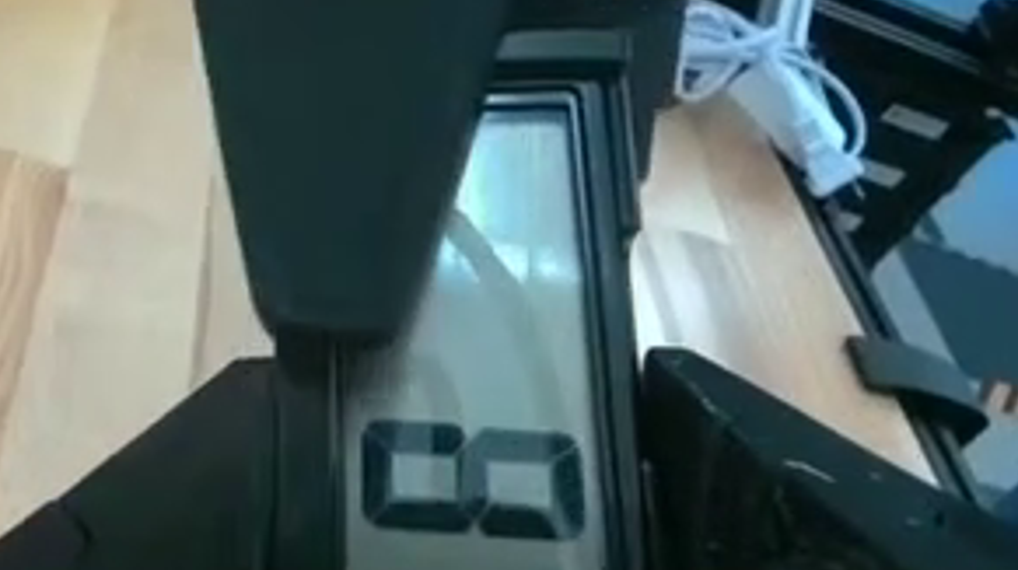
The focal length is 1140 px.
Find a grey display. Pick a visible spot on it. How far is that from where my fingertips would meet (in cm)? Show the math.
Where the fingertips would meet: at (473, 397), depth: about 11.0 cm
Grey display: at (467, 403), depth: about 9.6 cm
Forward = object depth - fingertip depth = 9.6 - 11.0 = -1.4 cm
Right of the fingertips: about -0.2 cm
Down from the fingertips: about -0.2 cm
Total distance = sqrt(forward^2 + right^2 + down^2) = sqrt((-1.4)^2 + (-0.2)^2 + (-0.2)^2) = 1.4 cm
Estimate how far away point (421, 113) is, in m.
0.092
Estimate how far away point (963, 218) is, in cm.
266.5
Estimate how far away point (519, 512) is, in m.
0.093
